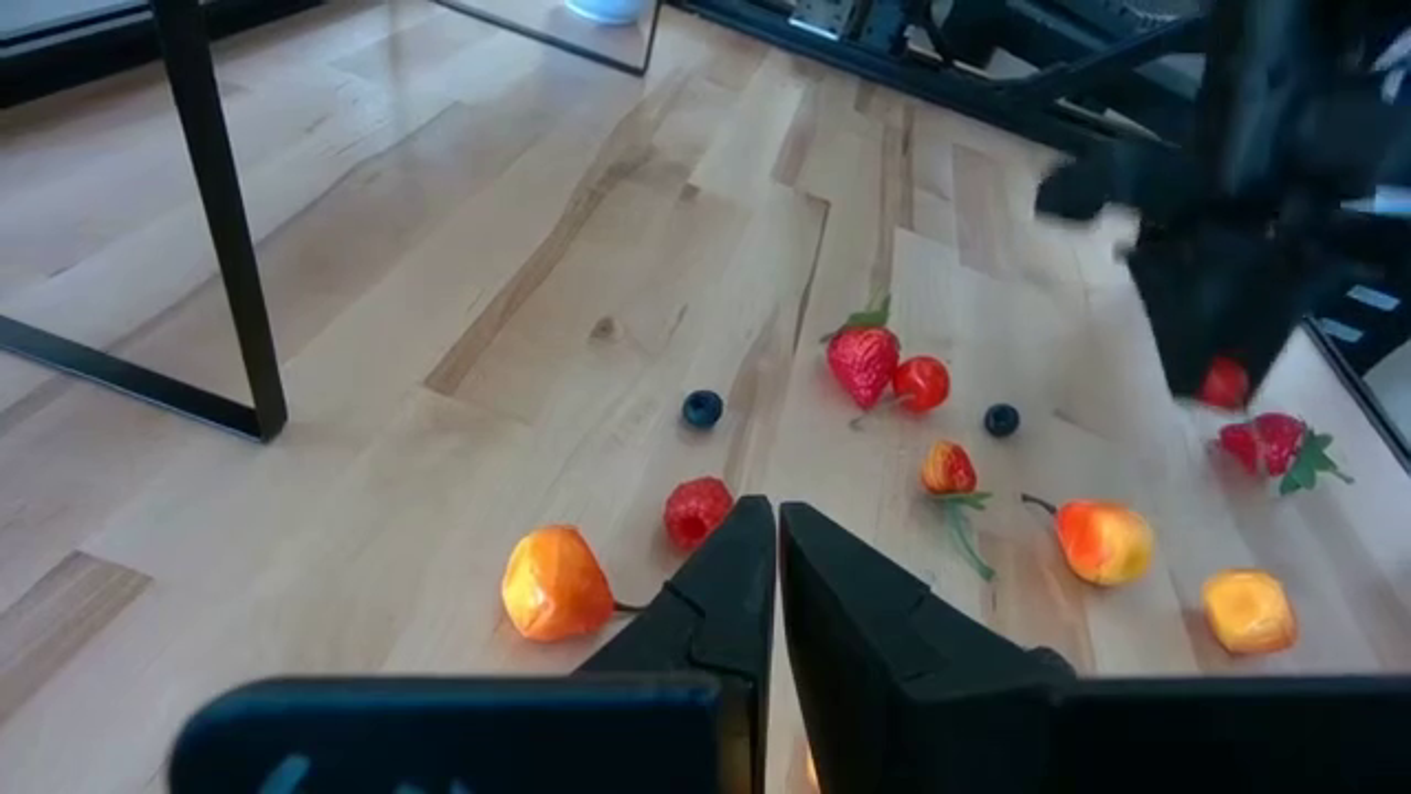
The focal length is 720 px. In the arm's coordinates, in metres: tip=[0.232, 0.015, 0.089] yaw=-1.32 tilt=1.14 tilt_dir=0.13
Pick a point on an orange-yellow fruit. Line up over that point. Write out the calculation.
Orange-yellow fruit: at (1251, 616)
Where the gripper would land: (637, 783)
Error right in the image ≈ 0.227 m
Error up in the image ≈ 0.068 m
Image right, in the arm's axes = (cos(yaw), sin(yaw)) = (cos(-1.32), sin(-1.32)) = (0.248, -0.969)
Image up, in the arm's axes = (-sin(yaw), cos(yaw)) = (0.969, 0.248)
Move = error right · image right + error up · image up = 0.227 · (0.248, -0.969) + 0.068 · (0.969, 0.248) = (0.122, -0.203) m
New position = tip + move = (0.232, 0.015) + (0.122, -0.203) = (0.354, -0.188) m
Distance to move = √(0.122² + (-0.203)²) = 0.237 m
Lined up before moving (within 0.02 m)? 0.237 ≥ 0.02, so no
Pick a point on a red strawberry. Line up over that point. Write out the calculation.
Red strawberry: at (1275, 444)
Where the gripper would land: (637, 783)
Error right in the image ≈ 0.328 m
Error up in the image ≈ 0.187 m
Image right, in the arm's axes = (cos(yaw), sin(yaw)) = (cos(-1.32), sin(-1.32)) = (0.248, -0.969)
Image up, in the arm's axes = (-sin(yaw), cos(yaw)) = (0.969, 0.248)
Move = error right · image right + error up · image up = 0.328 · (0.248, -0.969) + 0.187 · (0.969, 0.248) = (0.263, -0.271) m
New position = tip + move = (0.232, 0.015) + (0.263, -0.271) = (0.495, -0.256) m
Distance to move = √(0.263² + (-0.271)²) = 0.378 m
Lined up before moving (within 0.02 m)? 0.378 ≥ 0.02, so no
